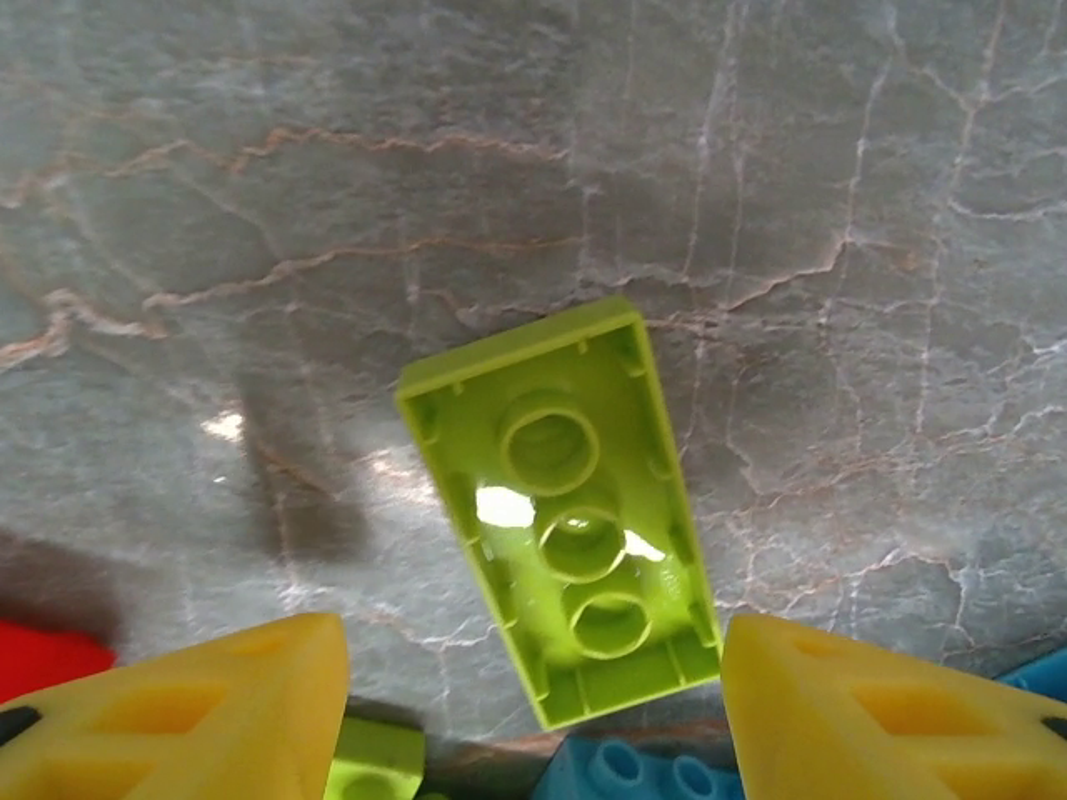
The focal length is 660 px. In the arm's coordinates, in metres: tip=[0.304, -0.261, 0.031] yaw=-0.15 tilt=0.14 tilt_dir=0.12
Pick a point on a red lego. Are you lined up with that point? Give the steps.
Red lego: at (39, 659)
Going straight down, the gripper lands at: (527, 610)
Offset right in the picture ≈ -0.074 m
Offset up in the picture ≈ -0.003 m
Picture right, in the arm's axes = (cos(yaw), sin(yaw)) = (cos(-0.15), sin(-0.15)) = (0.989, -0.149)
Picture up, in the arm's axes = (-sin(yaw), cos(yaw)) = (0.149, 0.989)
Move = offset right × picture right + offset up × picture up = -0.074 × (0.989, -0.149) + (-0.003) × (0.149, 0.989) = (-0.074, 0.008) m
Goal = tip + move = (0.304, -0.261) + (-0.074, 0.008) = (0.230, -0.253) m
Length of the move = √((-0.074)² + 0.008²) = 0.074 m
Lined up (within 0.02 m)? 0.074 ≥ 0.02, so no
